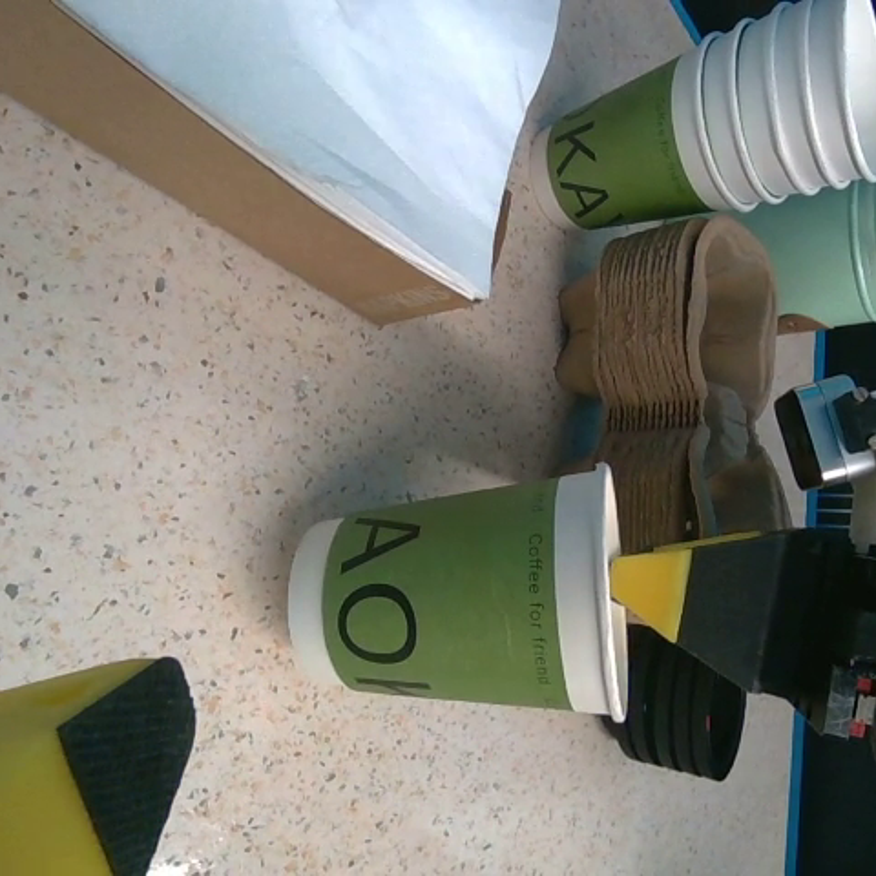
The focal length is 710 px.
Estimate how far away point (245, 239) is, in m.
0.26
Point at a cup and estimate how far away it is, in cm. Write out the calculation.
Position in the image: (471, 597)
Endpoints: (447, 498), (463, 700)
Apparent span = √((463 - 447)² + (700 - 498)²) = 203 px
Actual span ≈ 6.7 cm
Distance from the camera = focal length · actual span / apparent span = 710 · 6.7 / 203 = 23.4 cm
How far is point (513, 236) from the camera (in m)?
0.39
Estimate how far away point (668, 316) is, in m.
0.35
